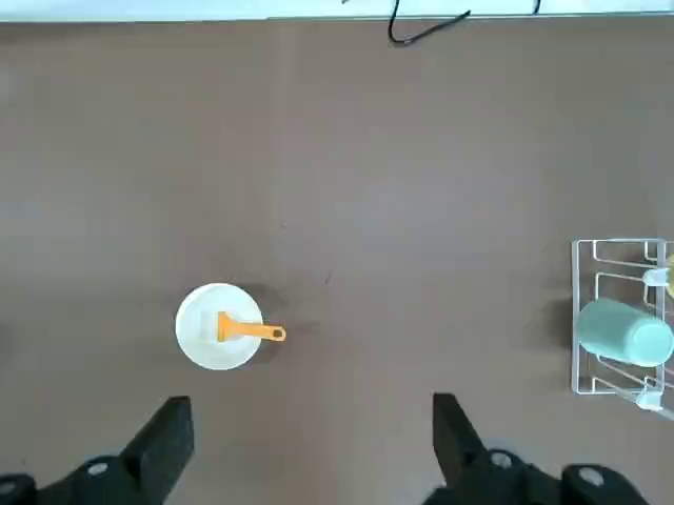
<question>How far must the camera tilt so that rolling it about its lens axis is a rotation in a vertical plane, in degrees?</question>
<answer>88</answer>
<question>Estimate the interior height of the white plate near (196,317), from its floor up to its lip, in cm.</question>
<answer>4</answer>
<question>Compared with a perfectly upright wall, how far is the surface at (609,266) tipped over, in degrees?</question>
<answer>88</answer>
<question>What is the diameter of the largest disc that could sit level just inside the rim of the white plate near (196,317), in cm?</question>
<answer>11</answer>
